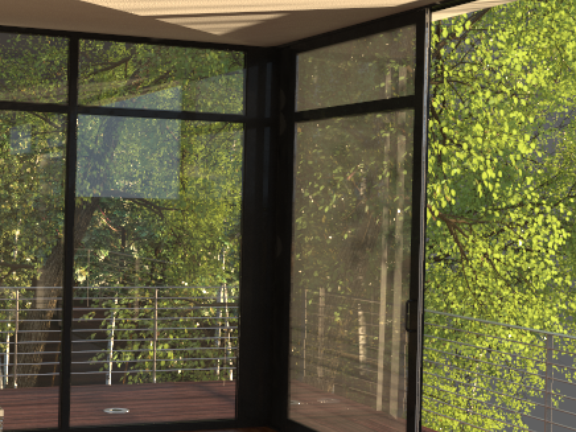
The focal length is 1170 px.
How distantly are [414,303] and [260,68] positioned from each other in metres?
2.30

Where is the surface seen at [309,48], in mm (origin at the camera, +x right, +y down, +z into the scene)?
(134, -1036, 7187)

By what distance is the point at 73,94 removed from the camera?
23.3 feet

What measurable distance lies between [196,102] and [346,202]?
1346mm

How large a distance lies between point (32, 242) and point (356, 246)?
198cm

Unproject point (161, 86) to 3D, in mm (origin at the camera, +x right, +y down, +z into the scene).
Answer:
(-797, -819, 7346)

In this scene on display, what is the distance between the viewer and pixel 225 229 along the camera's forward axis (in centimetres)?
754

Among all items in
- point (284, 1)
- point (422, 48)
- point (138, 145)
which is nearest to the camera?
point (284, 1)

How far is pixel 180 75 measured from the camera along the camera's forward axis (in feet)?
24.3

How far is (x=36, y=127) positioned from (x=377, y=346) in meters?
2.45

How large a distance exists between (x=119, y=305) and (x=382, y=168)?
1994mm

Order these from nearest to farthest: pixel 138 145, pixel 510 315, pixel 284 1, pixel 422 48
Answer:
pixel 284 1, pixel 422 48, pixel 138 145, pixel 510 315

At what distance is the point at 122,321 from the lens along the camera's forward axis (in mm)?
7272

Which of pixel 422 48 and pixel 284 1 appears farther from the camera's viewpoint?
pixel 422 48

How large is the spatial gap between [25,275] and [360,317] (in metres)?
2.05

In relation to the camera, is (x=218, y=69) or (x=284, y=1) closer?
(x=284, y=1)

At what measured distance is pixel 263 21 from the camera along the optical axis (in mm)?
5774

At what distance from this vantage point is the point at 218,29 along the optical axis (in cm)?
592

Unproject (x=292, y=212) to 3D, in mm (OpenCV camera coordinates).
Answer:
(28, -26, 7387)

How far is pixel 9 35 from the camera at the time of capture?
22.8ft

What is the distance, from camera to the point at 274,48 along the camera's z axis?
7647mm

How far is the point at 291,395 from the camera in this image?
7.36 metres

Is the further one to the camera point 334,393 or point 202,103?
point 202,103
